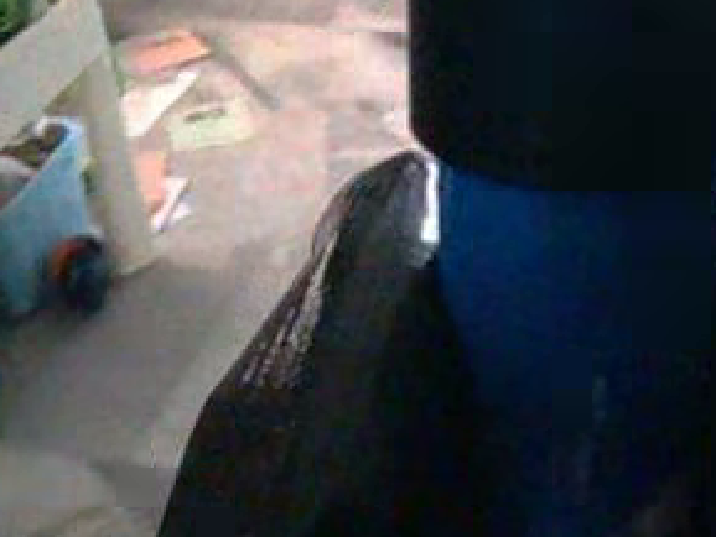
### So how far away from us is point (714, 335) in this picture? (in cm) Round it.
7 cm

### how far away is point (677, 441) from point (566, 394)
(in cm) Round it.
1 cm

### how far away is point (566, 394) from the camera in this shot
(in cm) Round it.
7 cm

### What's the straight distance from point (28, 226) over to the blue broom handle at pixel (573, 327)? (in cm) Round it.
124 cm

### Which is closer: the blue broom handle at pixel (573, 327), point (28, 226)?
The blue broom handle at pixel (573, 327)

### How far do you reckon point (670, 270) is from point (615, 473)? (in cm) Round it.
2 cm

